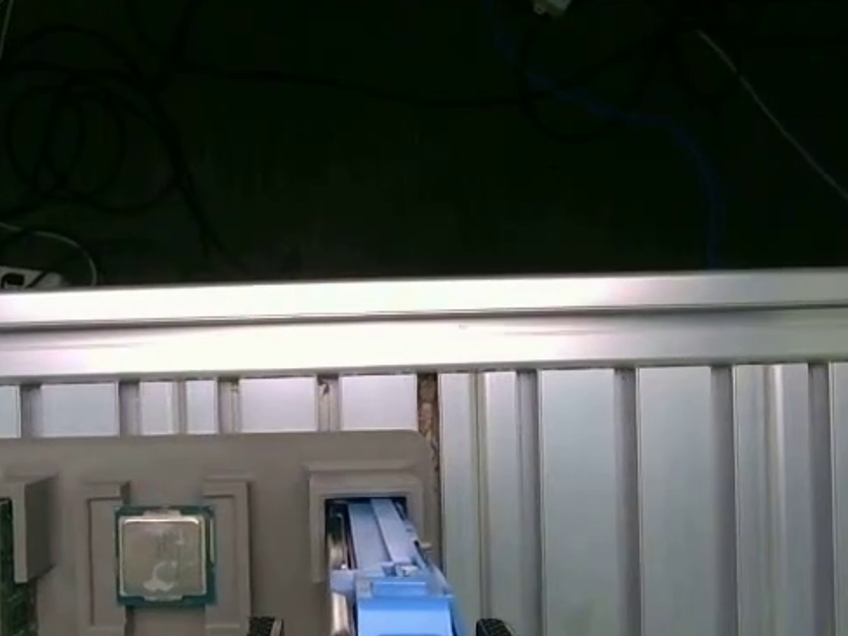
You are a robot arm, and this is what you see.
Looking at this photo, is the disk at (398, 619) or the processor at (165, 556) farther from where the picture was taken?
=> the processor
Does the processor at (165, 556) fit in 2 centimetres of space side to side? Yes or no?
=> no
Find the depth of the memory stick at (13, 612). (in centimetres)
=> approx. 24.7 centimetres
